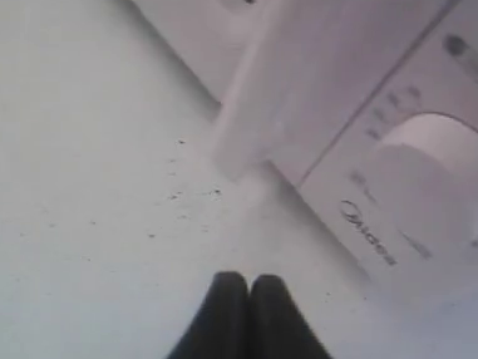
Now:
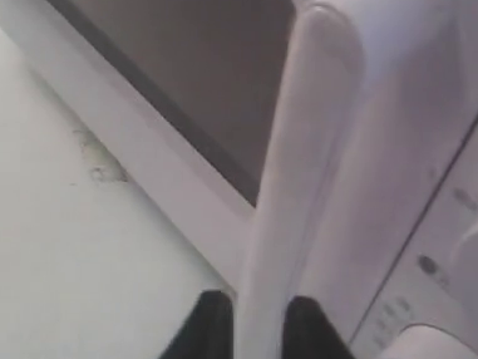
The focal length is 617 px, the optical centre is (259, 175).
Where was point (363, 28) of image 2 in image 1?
out of view
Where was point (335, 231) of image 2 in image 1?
[354, 9]
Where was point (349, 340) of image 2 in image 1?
[337, 135]
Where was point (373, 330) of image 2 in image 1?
[369, 123]
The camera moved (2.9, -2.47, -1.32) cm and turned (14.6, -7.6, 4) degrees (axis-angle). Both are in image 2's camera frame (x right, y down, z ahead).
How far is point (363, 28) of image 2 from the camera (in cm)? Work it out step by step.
In image 1: out of view, so can't triangulate
Estimated depth ≈ 13.1 cm
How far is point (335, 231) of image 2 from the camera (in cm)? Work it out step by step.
In image 1: (354, 9)
Lens distortion: small
Corrected for the turn = (354, 9) rotated by (-14.6, 7.6, -4) degrees = (429, 159)
Shift in x = 429 - 335 = 94 px
Pixels from centre = 429 - 259 = 170 px
Depth = (focal length * move right - pixels from centre * move ahead) / shift = (617 * 2.9 - 170 * (-1.32)) / 94 = (1789.3 - (-224.4)) / 94 = 2013.7 / 94 = 21.4 cm
